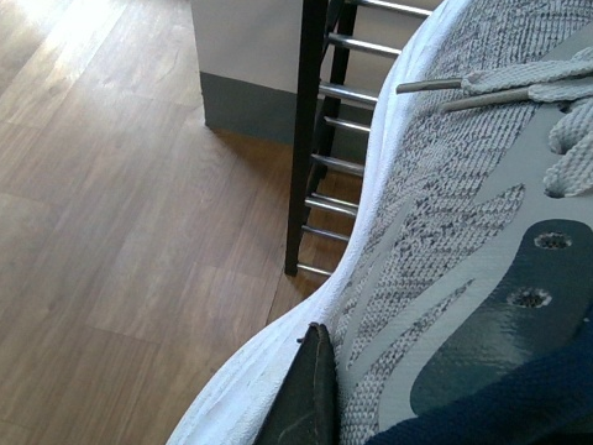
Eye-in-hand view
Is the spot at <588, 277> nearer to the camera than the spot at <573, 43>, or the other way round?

The spot at <588, 277>

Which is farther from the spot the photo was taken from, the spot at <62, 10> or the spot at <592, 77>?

The spot at <62, 10>

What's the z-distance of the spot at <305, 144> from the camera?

436 mm

